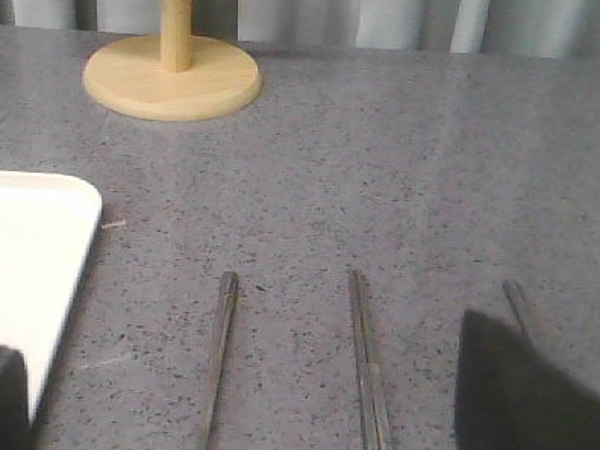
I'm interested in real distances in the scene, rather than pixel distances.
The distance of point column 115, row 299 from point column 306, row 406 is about 12 cm.
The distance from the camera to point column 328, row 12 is 72 cm.
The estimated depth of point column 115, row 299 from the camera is 40 cm.
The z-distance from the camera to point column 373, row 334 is 40 cm.
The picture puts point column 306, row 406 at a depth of 36 cm.
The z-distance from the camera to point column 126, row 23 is 71 cm.
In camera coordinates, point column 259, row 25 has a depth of 70 cm.
